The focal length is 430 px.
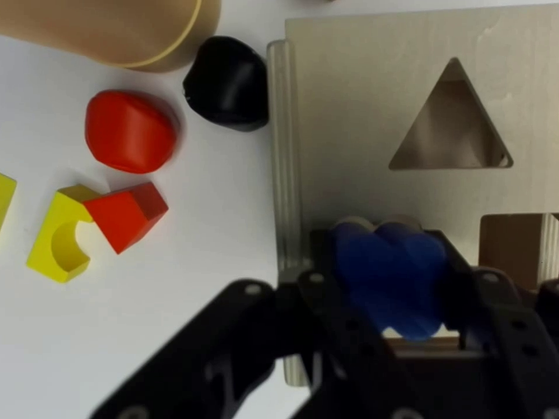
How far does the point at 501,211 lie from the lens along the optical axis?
17.3cm

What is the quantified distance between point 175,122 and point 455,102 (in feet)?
0.601

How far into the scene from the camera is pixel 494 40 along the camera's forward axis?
0.507 feet

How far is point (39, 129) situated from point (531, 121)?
0.998 ft

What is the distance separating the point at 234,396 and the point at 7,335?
1.054 feet

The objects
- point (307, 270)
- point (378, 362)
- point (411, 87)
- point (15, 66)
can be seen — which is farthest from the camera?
point (15, 66)

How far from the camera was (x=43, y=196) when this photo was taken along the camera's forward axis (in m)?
0.319

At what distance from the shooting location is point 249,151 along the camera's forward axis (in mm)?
299

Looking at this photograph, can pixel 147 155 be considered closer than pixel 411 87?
No

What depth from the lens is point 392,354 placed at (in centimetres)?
8.7

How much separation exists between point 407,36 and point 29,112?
0.267 metres

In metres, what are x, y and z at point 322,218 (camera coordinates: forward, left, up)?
(0.184, -0.019, -0.004)

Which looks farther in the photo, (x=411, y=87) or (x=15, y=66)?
(x=15, y=66)

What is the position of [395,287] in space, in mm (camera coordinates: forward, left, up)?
(138, -38, -25)

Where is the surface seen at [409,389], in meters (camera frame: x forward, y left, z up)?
(0.075, -0.023, -0.032)

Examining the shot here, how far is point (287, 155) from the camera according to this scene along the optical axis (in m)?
0.175

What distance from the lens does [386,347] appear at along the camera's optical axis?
89mm

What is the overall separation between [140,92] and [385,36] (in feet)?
0.607

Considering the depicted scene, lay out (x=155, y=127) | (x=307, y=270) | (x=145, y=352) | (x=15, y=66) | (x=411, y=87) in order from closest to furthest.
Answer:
(x=307, y=270), (x=411, y=87), (x=155, y=127), (x=15, y=66), (x=145, y=352)

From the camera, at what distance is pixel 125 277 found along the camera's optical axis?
0.328m

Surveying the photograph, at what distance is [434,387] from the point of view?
85 mm

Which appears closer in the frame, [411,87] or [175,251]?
[411,87]

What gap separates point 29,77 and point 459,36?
280 mm
